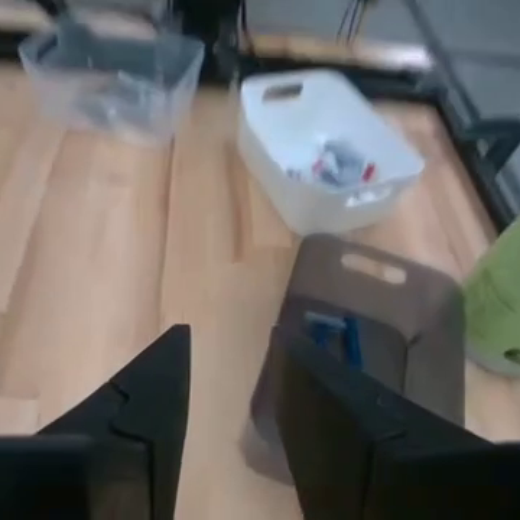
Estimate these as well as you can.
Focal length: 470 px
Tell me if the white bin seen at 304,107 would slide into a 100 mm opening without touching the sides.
Nope

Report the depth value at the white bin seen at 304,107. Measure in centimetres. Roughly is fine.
57 cm

